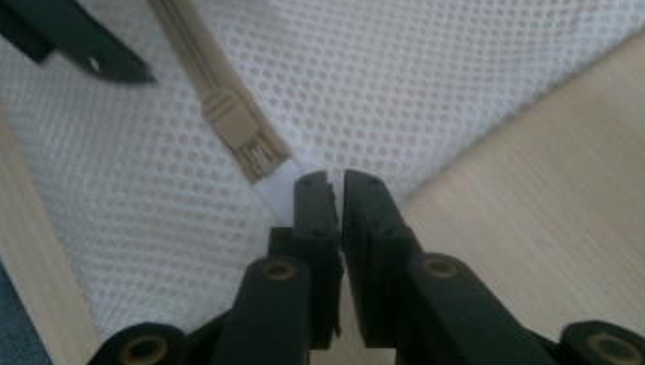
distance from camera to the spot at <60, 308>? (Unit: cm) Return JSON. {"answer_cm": 12.8}
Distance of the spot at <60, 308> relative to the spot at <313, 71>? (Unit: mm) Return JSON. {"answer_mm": 115}
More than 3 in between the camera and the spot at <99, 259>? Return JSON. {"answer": true}
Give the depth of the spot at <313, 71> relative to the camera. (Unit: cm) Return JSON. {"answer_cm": 13.4}
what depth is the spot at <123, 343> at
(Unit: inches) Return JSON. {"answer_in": 2.1}
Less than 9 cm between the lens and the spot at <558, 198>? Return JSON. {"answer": false}
